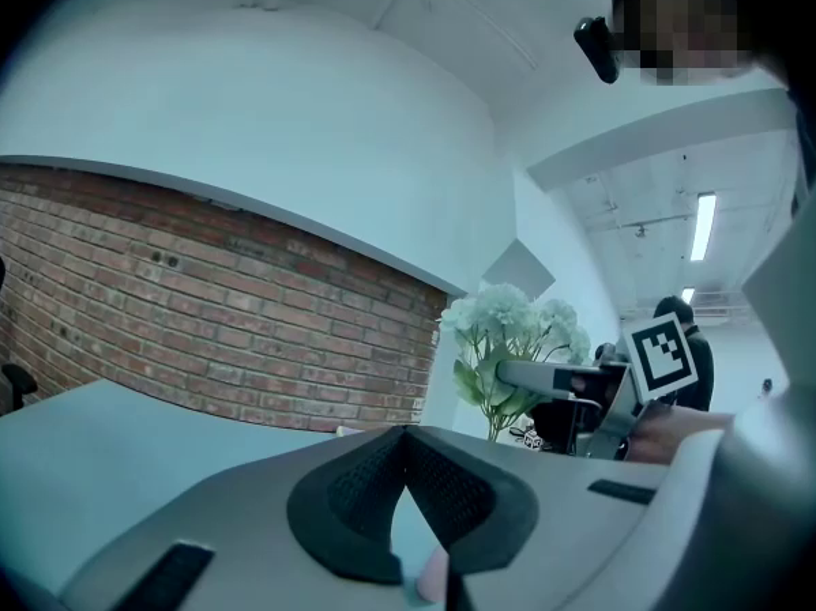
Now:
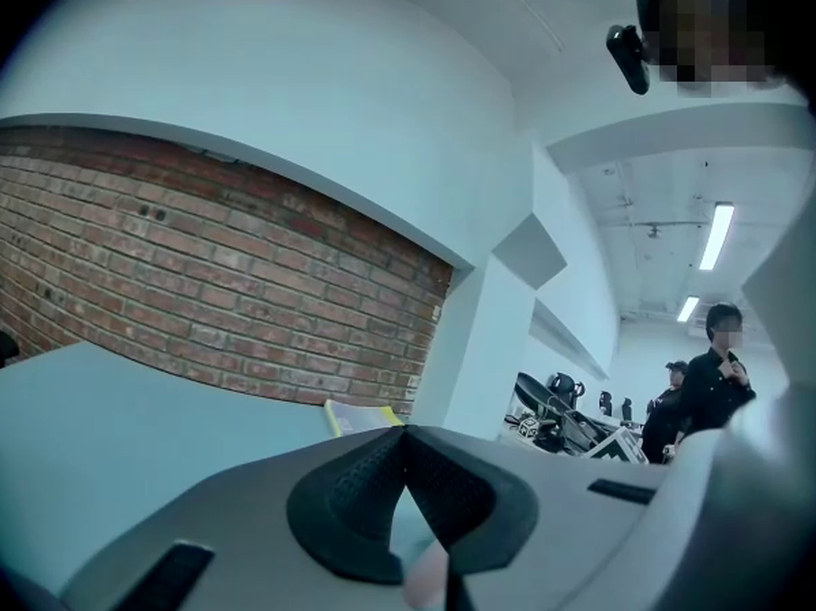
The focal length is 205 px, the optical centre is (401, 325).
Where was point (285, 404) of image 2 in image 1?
[299, 432]
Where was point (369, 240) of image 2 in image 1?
[368, 276]
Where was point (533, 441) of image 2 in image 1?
[537, 450]
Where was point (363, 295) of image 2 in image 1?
[365, 328]
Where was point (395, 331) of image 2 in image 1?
[398, 358]
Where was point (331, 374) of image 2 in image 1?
[341, 403]
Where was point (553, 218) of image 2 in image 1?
[538, 238]
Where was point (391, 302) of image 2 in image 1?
[392, 332]
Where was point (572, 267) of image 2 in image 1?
[561, 281]
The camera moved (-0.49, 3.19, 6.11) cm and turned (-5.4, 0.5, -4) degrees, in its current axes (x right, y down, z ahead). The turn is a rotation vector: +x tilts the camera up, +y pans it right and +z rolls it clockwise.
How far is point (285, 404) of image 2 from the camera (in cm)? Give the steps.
Same point in image 1: (299, 432)
Lens distortion: too large to triangulate
Depth ≈ 57.8 cm
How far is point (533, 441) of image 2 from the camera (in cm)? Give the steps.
Same point in image 1: (537, 450)
Lens distortion: too large to triangulate
Depth ≈ 80.1 cm
